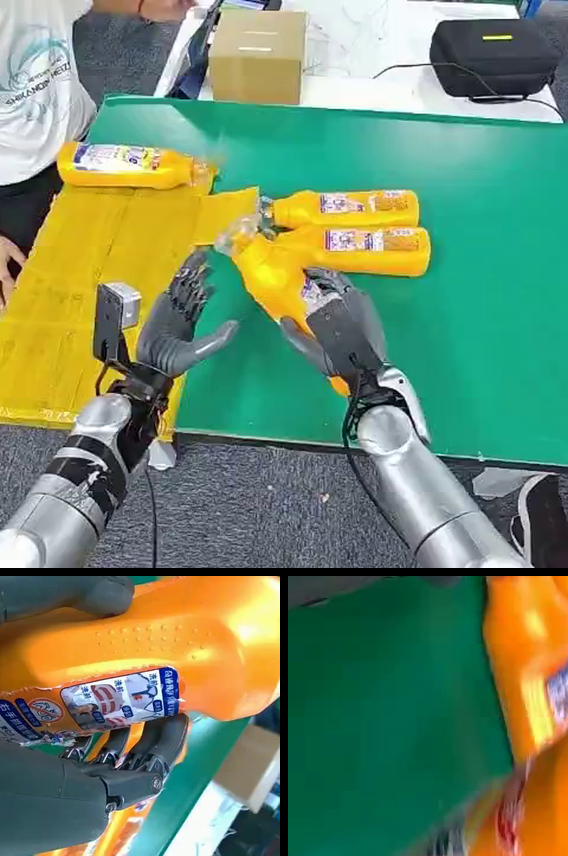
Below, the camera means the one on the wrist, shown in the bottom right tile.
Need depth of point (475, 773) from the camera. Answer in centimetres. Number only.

44.3

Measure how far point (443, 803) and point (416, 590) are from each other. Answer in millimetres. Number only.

177

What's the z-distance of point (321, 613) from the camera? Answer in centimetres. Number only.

30.0

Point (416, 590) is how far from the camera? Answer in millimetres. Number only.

347

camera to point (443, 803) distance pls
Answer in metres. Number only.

0.418

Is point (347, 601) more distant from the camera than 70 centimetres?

Nope.

